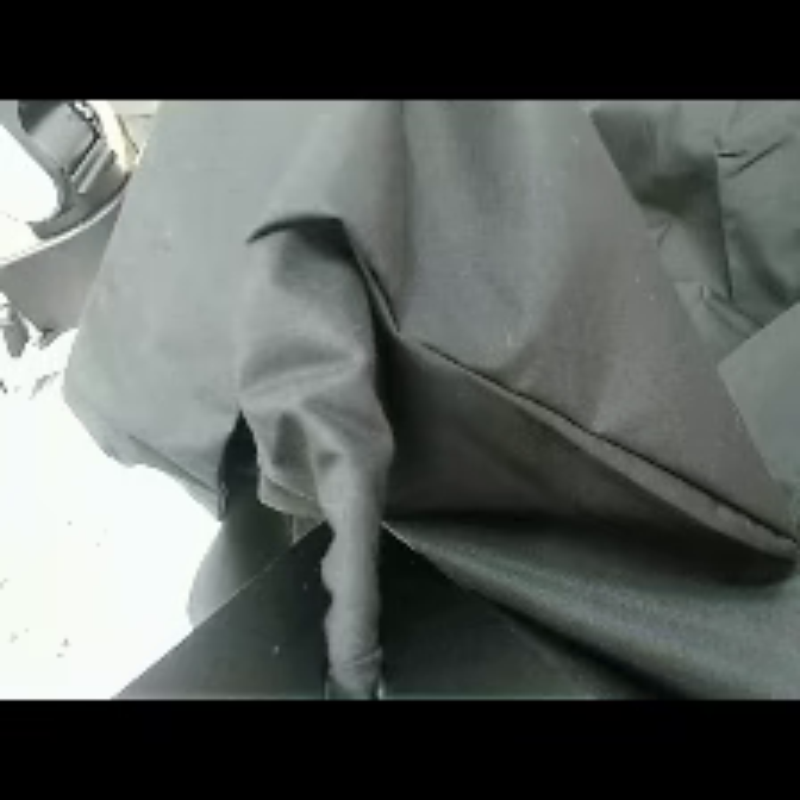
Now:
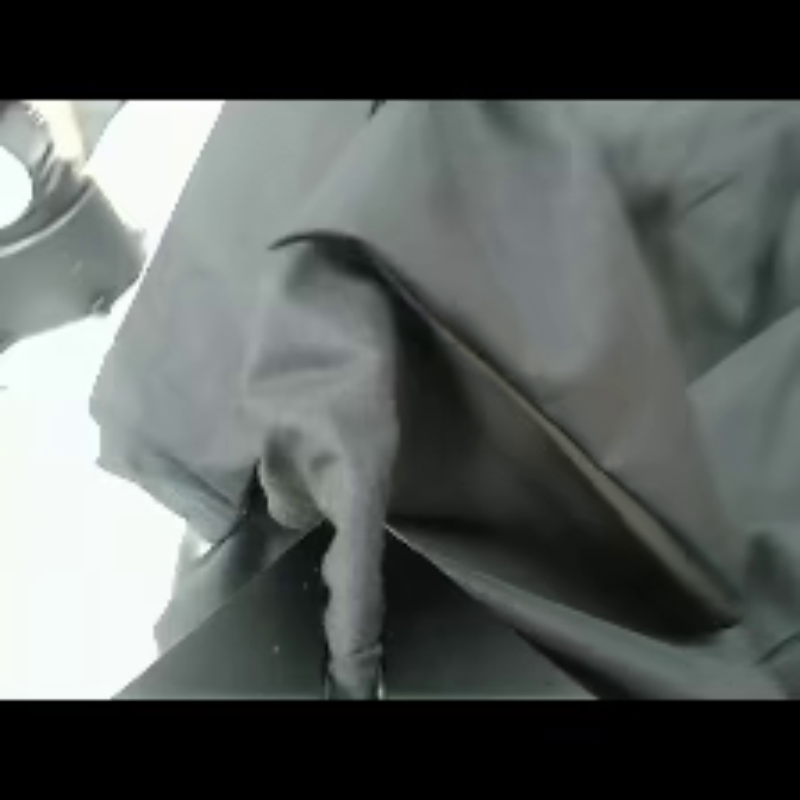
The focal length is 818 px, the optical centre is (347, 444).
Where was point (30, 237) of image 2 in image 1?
[74, 229]
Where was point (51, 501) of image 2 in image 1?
[98, 487]
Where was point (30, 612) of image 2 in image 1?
[75, 595]
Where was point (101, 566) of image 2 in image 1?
[144, 549]
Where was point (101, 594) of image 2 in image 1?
[144, 577]
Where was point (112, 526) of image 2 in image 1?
[156, 511]
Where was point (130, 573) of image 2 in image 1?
[172, 556]
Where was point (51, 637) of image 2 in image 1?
[95, 620]
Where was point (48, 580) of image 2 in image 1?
[93, 564]
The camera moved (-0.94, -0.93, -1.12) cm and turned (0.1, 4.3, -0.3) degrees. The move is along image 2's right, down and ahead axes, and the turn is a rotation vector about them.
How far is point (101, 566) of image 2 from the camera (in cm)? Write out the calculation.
Same point in image 1: (144, 549)
Lens distortion: small
With the camera's turn undone = (144, 549) rotated by (-0.1, -4.3, 0.3) degrees = (77, 552)
Shift in x = 77 - 101 = -24 px
Pixels from centre = 77 - 347 = -270 px
Depth = (focal length * move right - pixels from centre * move ahead) / shift = (818 * (-0.94) - (-270) * (-1.12)) / (-24) = (-768.92 - 302.4) / (-24) = -1071.32 / (-24) = 44.6 cm
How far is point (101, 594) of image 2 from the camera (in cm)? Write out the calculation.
Same point in image 1: (144, 577)
Lens distortion: small
With the camera's turn undone = (144, 577) rotated by (-0.1, -4.3, 0.3) degrees = (77, 580)
Shift in x = 77 - 101 = -24 px
Pixels from centre = 77 - 347 = -270 px
Depth = (focal length * move right - pixels from centre * move ahead) / shift = (818 * (-0.94) - (-270) * (-1.12)) / (-24) = (-768.92 - 302.4) / (-24) = -1071.32 / (-24) = 44.6 cm
